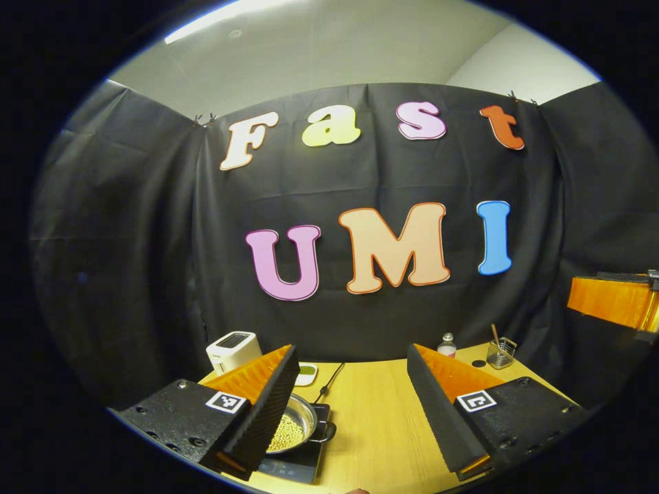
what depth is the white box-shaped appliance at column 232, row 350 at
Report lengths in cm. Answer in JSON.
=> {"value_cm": 57.8}
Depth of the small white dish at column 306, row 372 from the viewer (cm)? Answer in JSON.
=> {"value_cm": 67.3}
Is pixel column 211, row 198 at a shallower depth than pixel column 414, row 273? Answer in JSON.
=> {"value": false}
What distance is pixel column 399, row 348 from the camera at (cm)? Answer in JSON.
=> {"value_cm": 68.9}
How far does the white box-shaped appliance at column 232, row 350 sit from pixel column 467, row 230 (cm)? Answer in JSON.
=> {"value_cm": 93.6}
